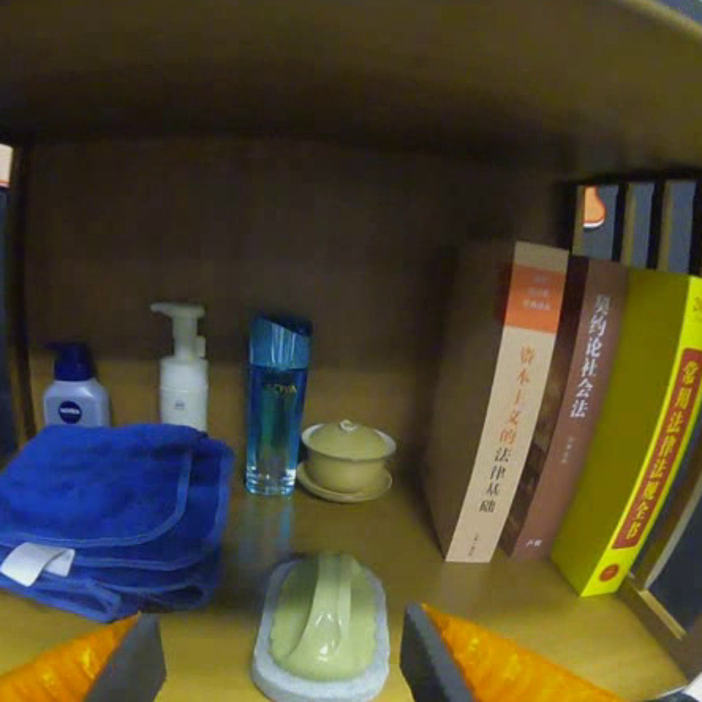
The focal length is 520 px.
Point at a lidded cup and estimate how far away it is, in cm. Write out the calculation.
Position in the image: (347, 457)
Endpoints: (302, 457), (392, 466)
Size in pixels = sqrt((392 - 302)^2 + (466 - 457)^2) = 90 px
Physical size: about 8.0 cm
Depth = focal length * physical size / size in pixels = 520 * 8.0 / 90 = 46.2 cm
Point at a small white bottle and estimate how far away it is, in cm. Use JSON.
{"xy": [75, 391], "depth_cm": 45.5}
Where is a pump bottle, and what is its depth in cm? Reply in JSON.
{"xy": [184, 367], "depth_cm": 45.3}
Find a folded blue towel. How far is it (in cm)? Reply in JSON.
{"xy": [98, 517], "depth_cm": 31.4}
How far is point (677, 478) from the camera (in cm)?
28.3
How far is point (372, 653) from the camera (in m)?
0.256
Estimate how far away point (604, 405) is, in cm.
33.1
